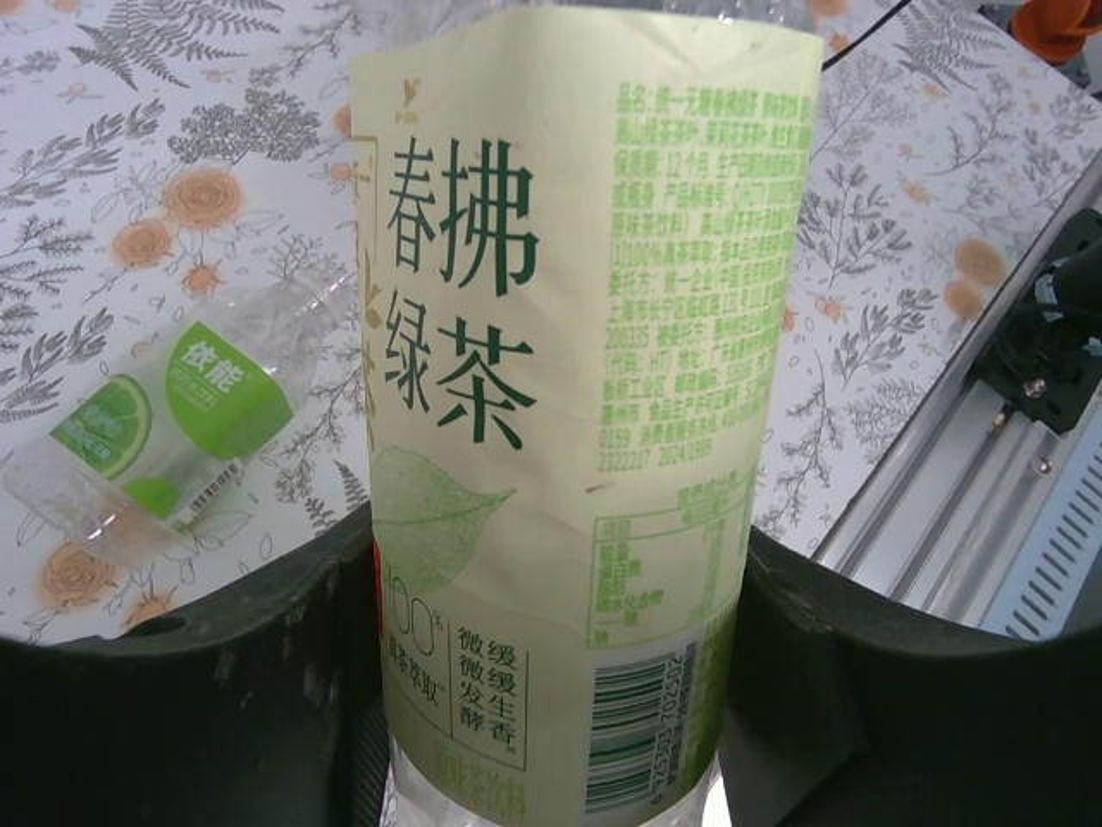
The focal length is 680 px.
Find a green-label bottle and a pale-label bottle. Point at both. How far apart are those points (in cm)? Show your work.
Green-label bottle: pixel (164, 431), depth ≈ 26.9 cm
Pale-label bottle: pixel (569, 345), depth ≈ 6.6 cm
Offset across the image ≈ 15.6 cm
Depth offset = 26.9 − 6.6 = 20.3 cm
Total distance = √(offset across the image² + depth offset²) = √(15.6² + 20.3²) = 25.6 cm
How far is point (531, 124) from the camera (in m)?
0.060
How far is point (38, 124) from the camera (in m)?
0.374
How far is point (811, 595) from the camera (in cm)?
8.5
